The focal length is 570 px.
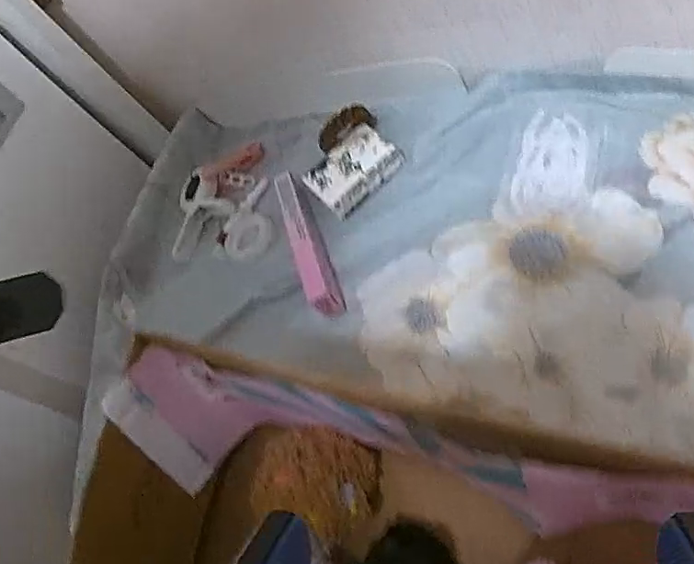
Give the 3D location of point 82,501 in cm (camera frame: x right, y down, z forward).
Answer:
(-14.3, 10.4, 25.5)

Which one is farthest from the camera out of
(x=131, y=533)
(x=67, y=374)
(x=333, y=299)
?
(x=67, y=374)

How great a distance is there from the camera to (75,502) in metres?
0.411

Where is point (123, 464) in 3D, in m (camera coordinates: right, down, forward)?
(-0.123, 0.090, 0.274)

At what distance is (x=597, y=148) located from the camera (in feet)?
1.030

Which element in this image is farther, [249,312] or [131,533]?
[249,312]

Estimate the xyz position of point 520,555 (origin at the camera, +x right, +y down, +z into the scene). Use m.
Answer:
(0.074, 0.122, 0.222)

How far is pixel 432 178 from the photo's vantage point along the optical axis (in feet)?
1.197

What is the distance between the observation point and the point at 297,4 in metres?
0.366

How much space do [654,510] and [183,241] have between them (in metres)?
0.405

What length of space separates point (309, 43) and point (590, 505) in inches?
14.17

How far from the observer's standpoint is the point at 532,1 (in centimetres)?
30.1

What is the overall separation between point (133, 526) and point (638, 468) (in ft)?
0.843

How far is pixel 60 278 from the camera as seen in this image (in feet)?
1.521

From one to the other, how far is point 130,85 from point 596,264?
0.449m

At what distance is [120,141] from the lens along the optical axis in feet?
1.703

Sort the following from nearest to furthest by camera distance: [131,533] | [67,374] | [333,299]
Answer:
1. [131,533]
2. [333,299]
3. [67,374]

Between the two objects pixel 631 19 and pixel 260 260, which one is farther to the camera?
pixel 260 260

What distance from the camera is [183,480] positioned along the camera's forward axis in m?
0.300

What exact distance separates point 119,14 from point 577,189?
0.388 metres

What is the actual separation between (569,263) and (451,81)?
17.2 centimetres

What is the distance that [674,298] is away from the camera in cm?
24.8
